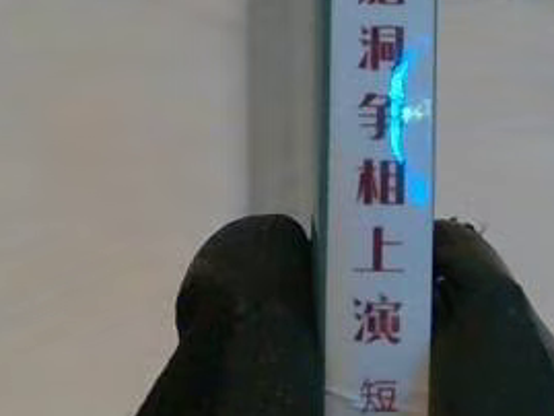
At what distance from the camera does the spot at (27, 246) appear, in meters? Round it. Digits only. 0.45
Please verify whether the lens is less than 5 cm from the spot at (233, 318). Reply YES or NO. NO
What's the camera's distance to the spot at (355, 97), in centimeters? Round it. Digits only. 7
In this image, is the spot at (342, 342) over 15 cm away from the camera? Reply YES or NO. NO
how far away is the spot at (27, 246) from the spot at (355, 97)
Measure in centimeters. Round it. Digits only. 40
